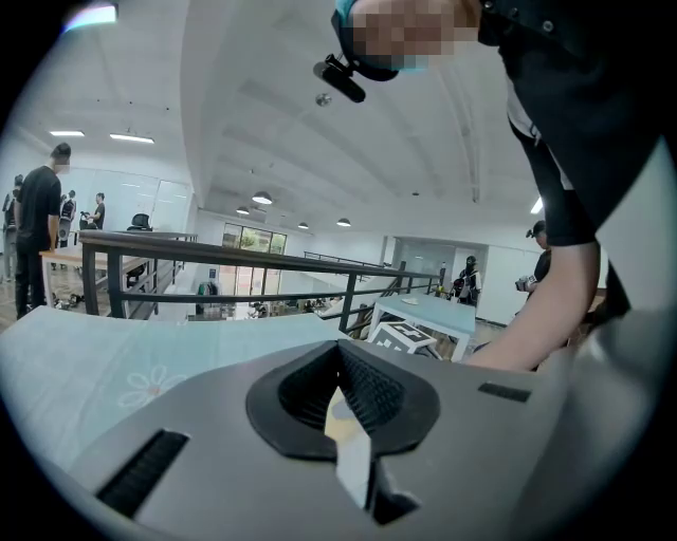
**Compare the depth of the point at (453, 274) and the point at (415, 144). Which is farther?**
the point at (453, 274)

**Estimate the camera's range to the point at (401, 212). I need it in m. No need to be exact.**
5.1 m

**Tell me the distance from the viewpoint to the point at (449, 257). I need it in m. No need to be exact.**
4.7 m

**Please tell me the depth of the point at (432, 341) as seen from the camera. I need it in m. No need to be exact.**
0.2 m

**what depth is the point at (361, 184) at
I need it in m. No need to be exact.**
4.6 m

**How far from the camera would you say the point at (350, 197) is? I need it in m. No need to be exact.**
5.4 m

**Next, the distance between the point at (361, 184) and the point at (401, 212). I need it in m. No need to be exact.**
1.7 m

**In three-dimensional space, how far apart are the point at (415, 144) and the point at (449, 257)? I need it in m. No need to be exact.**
3.7 m

